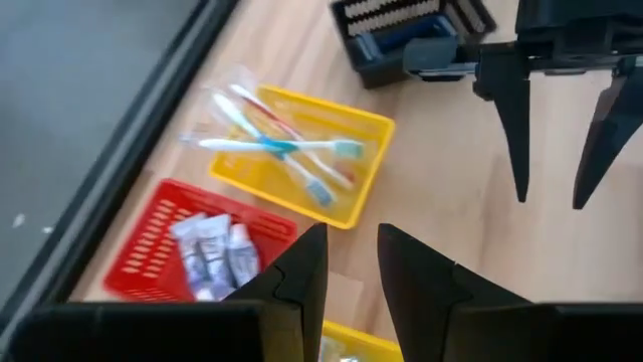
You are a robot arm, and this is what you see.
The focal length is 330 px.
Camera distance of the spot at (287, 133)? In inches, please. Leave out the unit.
13.0

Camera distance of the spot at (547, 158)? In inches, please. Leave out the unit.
12.8

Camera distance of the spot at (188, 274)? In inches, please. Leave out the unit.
12.3

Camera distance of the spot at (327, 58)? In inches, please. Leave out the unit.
16.4

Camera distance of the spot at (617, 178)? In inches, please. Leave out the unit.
12.1

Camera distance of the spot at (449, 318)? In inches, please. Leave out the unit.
2.3

